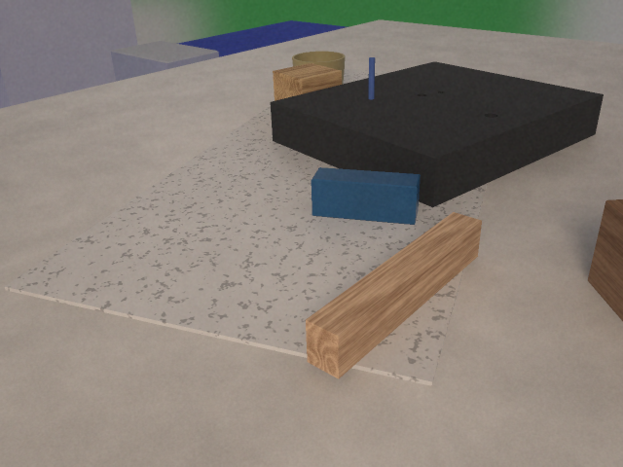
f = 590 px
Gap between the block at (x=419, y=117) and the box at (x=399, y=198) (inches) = 0.4
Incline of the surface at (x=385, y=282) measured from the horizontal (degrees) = 0
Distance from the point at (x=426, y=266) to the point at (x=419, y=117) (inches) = 8.0
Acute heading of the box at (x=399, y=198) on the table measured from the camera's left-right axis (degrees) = 14
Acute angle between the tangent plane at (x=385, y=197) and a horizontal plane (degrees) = 90
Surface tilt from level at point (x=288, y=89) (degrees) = 90
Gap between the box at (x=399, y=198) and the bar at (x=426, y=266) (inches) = 1.3
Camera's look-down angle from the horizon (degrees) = 28
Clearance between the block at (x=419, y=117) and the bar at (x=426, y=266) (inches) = 2.2
